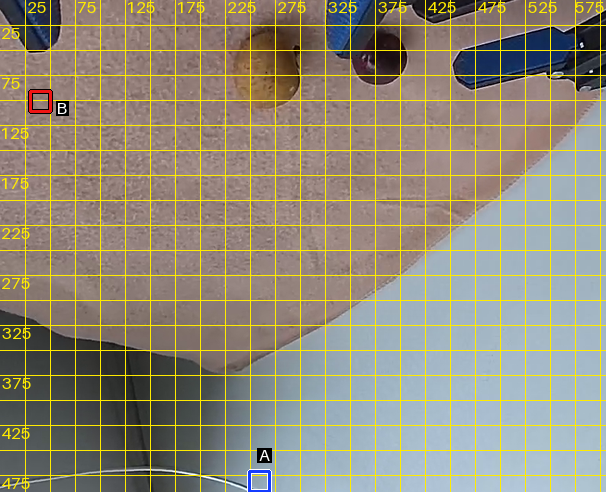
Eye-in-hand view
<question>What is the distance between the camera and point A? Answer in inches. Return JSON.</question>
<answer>{"answer_in": 15}</answer>
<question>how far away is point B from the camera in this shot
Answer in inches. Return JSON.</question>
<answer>{"answer_in": 6}</answer>
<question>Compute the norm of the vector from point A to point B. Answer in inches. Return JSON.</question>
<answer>{"answer_in": 14}</answer>
